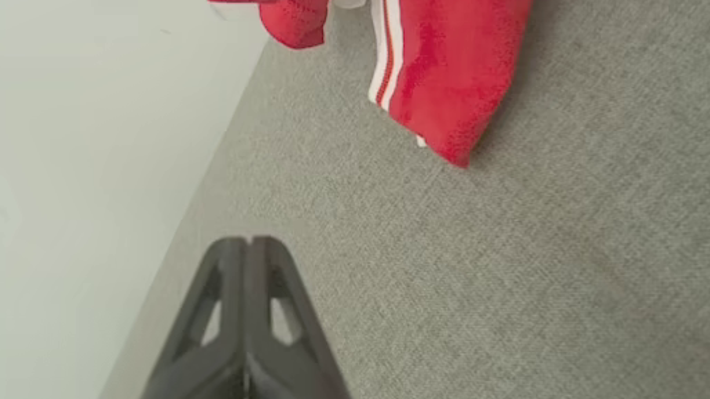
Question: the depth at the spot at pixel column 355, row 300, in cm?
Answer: approx. 24.0 cm

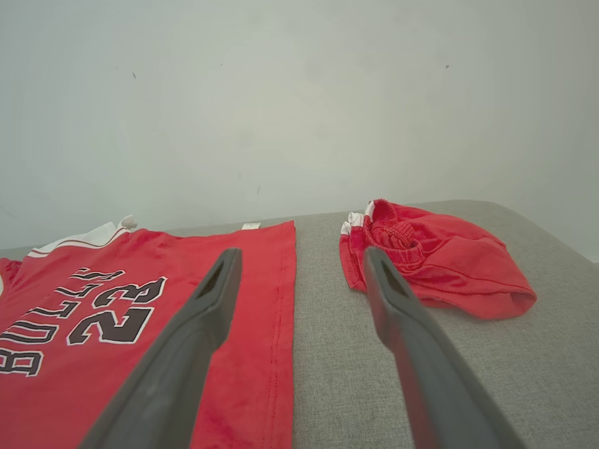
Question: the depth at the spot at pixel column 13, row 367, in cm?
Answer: approx. 26.5 cm

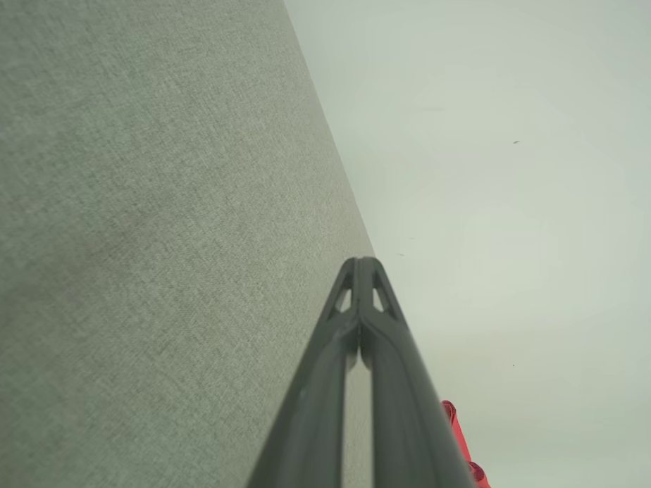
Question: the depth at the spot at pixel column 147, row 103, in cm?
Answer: approx. 14.8 cm

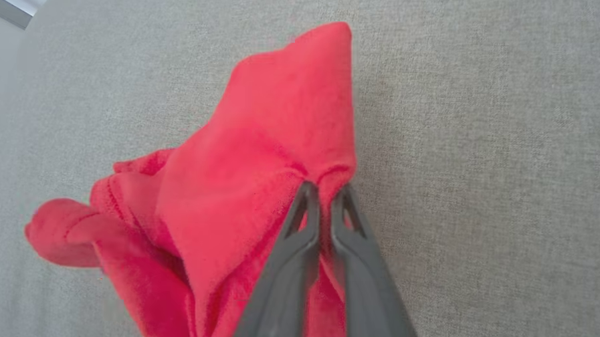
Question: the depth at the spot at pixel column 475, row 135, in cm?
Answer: approx. 16.4 cm

